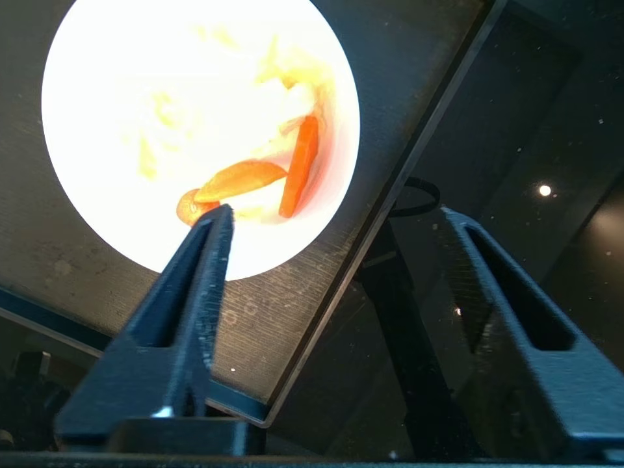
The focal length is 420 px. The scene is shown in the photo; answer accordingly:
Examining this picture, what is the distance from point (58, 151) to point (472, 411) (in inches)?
9.68

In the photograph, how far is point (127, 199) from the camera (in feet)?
0.607

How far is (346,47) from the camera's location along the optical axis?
0.185m

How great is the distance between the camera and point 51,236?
0.720 feet

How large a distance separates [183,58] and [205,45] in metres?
0.011

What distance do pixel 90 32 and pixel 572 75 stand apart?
20.4cm

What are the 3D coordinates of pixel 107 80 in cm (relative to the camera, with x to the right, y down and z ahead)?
(-8.8, -6.6, 17.9)

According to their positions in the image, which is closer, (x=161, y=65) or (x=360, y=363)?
(x=161, y=65)

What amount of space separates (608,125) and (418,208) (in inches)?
3.65

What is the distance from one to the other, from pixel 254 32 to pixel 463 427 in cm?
23.4

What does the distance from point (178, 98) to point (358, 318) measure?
0.464 ft

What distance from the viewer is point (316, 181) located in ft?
0.588

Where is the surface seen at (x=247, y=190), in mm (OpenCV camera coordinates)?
(-29, -19, 190)

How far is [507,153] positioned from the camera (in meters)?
0.199

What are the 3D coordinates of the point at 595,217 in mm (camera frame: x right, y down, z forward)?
(138, -8, 206)

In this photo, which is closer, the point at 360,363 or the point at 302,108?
the point at 302,108

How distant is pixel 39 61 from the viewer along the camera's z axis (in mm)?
194

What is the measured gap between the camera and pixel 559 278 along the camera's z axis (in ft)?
0.708

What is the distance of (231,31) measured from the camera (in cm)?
17.8

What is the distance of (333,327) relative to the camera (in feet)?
0.748
